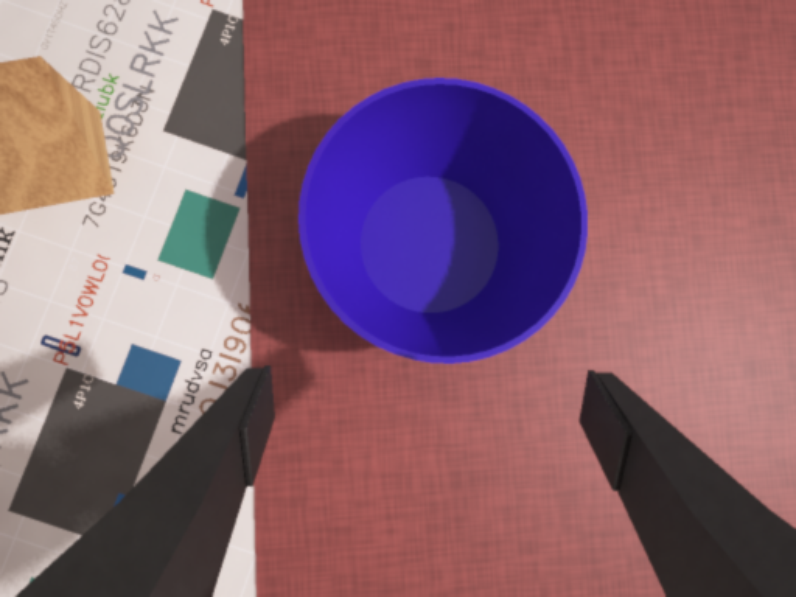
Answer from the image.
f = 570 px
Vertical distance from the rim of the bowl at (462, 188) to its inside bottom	49 mm
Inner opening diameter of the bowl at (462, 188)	99 mm
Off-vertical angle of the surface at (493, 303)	28 degrees
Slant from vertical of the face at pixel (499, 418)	90 degrees
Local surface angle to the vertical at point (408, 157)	29 degrees
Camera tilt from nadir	7 degrees
